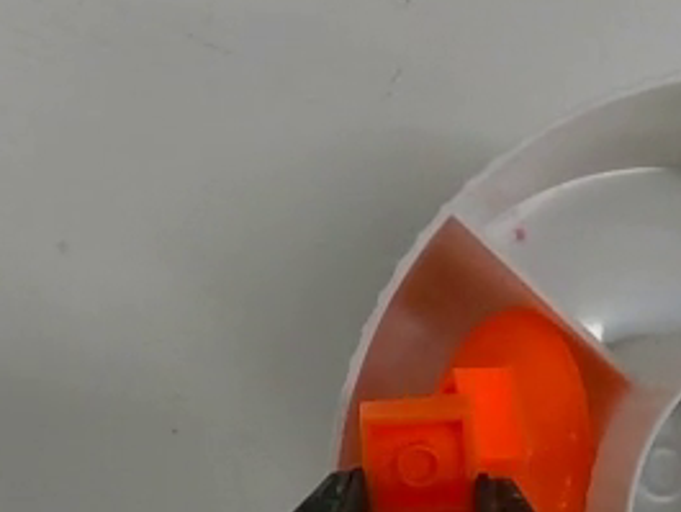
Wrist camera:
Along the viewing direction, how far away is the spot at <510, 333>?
0.170m.
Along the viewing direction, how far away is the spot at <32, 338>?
0.262m.
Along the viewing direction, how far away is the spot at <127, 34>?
0.270m.
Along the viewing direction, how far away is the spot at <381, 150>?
0.263m.
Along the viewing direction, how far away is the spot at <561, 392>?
0.166m.
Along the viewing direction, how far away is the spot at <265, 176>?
0.264m.
